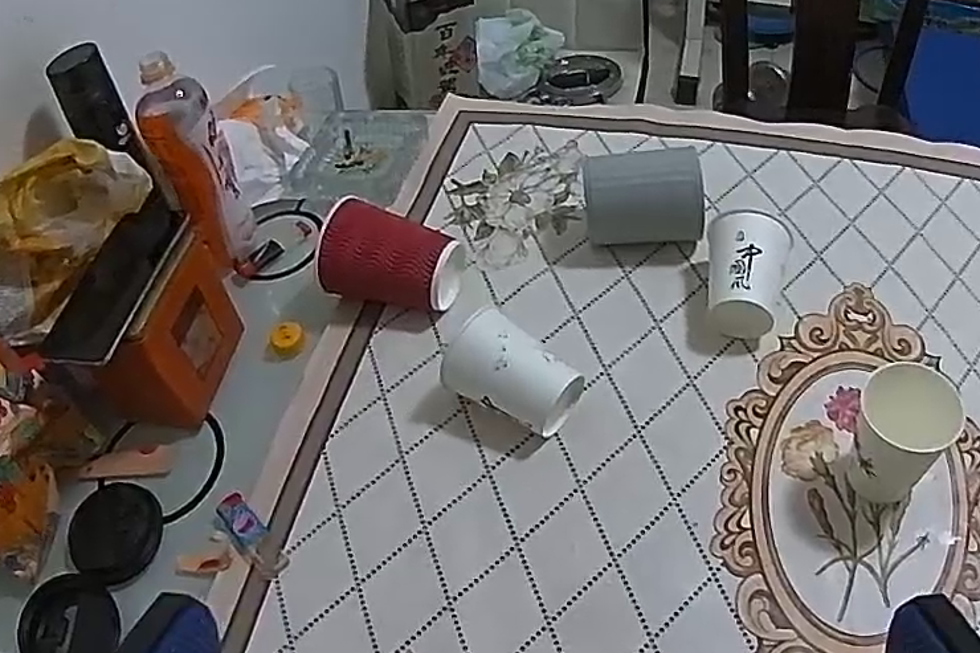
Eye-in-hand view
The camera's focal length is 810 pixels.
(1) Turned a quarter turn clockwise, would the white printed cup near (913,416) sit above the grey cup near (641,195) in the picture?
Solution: no
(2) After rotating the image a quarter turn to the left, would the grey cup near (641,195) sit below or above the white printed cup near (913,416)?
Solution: below
